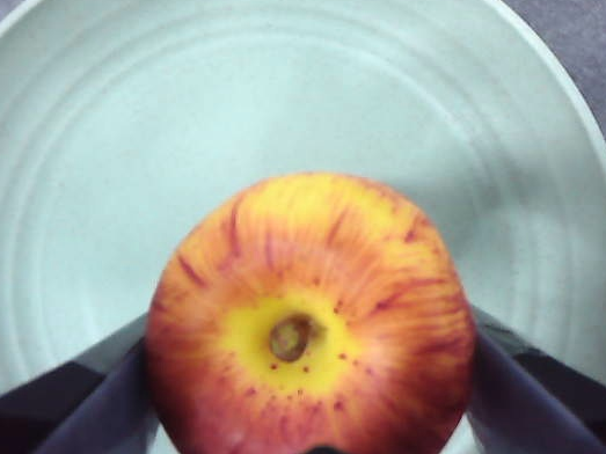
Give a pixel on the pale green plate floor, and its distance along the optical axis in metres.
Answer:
[109, 146], 0.172 metres

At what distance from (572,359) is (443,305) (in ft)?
0.241

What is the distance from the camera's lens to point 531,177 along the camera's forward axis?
155 mm

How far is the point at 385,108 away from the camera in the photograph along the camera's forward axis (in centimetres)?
16.6

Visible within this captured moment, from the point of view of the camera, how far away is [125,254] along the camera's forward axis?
167mm

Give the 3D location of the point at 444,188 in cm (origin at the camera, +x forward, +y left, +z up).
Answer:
(16.2, -4.4, 1.2)

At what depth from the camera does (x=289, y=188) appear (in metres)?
0.102

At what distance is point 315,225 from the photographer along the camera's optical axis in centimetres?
9.5

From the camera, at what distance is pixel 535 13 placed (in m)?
0.166

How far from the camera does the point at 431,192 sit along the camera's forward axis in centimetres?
16.3

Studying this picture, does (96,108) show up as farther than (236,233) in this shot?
Yes

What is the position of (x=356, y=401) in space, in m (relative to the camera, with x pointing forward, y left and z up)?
(0.090, -0.009, -0.030)

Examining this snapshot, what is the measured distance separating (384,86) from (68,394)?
126 millimetres

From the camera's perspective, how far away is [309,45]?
170 millimetres

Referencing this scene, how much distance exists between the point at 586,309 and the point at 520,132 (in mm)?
54

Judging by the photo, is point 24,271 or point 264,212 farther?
point 24,271

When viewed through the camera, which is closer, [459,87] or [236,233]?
[236,233]
